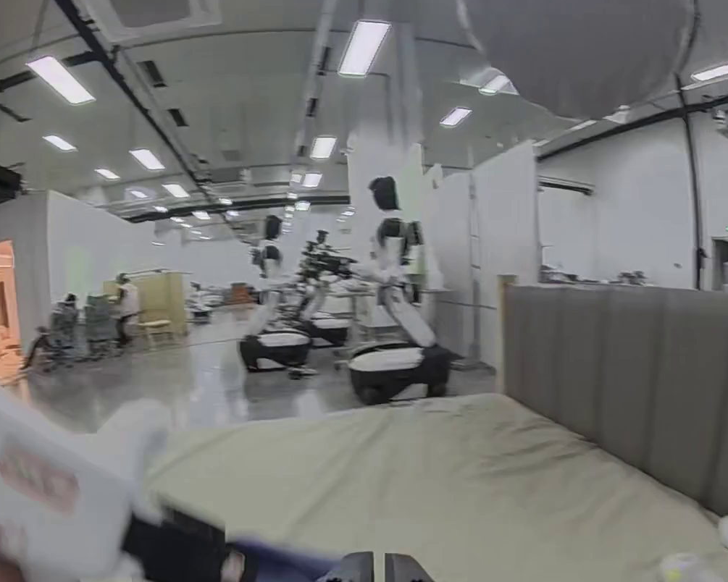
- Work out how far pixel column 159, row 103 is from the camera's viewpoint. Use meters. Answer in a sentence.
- From the viewpoint of this photo, pixel column 159, row 103 is 7.84 m away.
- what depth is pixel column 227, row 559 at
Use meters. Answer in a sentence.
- Seen from the camera, pixel column 227, row 559 lies at a depth of 0.23 m.
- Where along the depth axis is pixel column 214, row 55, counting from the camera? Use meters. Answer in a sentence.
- The scene depth at pixel column 214, row 55 is 6.62 m.
